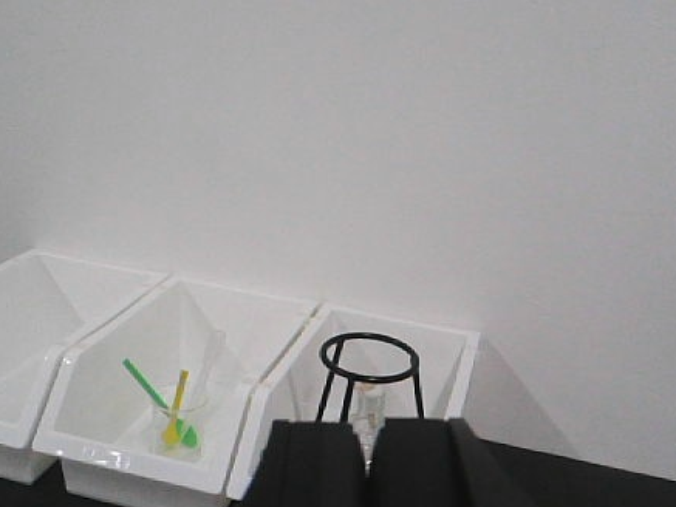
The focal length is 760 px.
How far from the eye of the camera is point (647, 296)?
67.5cm

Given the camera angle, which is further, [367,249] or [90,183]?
[90,183]

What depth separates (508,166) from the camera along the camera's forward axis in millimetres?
673

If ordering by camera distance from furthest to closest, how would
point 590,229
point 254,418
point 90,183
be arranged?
point 90,183 > point 590,229 > point 254,418

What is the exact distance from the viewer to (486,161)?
2.219 ft

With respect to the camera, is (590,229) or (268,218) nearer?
(590,229)

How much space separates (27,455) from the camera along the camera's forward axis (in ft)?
2.05

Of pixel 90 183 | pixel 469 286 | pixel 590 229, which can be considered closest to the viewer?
pixel 590 229

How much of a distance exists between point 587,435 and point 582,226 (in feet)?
0.69

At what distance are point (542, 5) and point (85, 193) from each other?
474 mm

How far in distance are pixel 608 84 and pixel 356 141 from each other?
22.1cm

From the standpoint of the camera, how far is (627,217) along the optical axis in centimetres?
66.0

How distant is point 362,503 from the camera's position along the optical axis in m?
0.09

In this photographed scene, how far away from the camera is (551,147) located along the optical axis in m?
0.66

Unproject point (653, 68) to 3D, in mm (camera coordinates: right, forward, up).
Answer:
(255, 620, 150)

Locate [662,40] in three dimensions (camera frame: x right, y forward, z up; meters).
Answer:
(0.259, 0.613, 0.170)

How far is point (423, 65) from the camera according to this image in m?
0.67

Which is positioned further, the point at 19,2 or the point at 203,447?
the point at 19,2

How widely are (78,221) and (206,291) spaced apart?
0.506ft

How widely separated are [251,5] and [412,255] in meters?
0.27

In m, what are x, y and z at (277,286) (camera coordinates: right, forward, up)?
(-0.060, 0.769, -0.033)

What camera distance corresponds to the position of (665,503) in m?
0.69

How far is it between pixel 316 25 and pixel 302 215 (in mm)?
174
